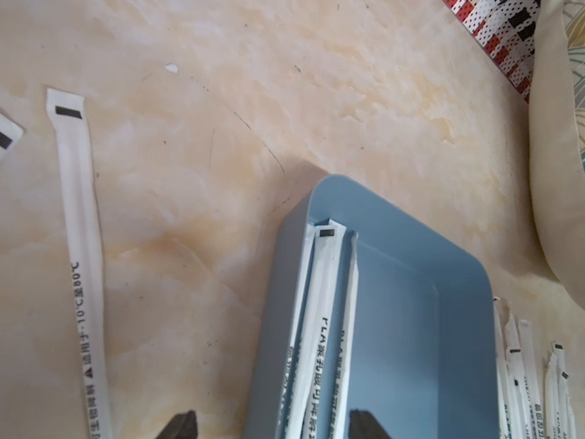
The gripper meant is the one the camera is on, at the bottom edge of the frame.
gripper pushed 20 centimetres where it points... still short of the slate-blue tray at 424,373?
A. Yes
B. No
B
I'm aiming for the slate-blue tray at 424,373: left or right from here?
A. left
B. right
B
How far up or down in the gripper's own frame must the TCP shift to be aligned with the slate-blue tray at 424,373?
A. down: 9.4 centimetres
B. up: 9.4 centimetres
A
